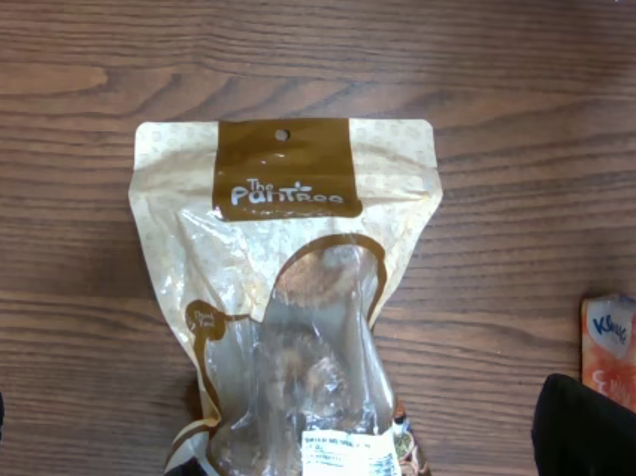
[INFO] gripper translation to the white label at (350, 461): Right 4.5 centimeters, down 12.7 centimeters and forward 8.7 centimeters.
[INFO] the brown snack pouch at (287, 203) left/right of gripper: Right.
